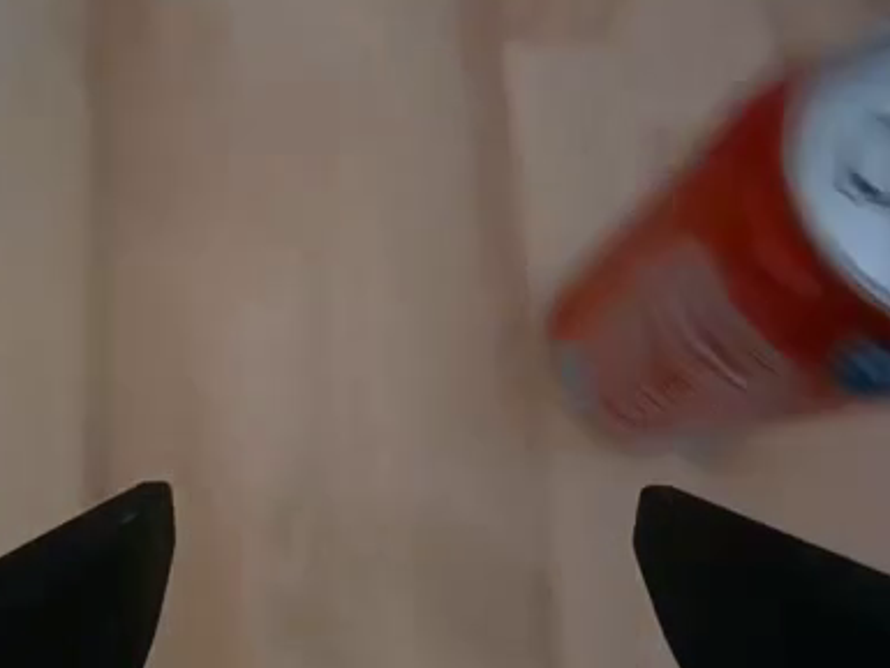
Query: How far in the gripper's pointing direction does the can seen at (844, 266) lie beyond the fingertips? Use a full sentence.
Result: Looking down the gripper's axis, the fingertips are behind the can seen at (844, 266) by 2 cm.
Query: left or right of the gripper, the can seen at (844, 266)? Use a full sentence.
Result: Aligning the TCP with the can seen at (844, 266) requires a shift to the right.
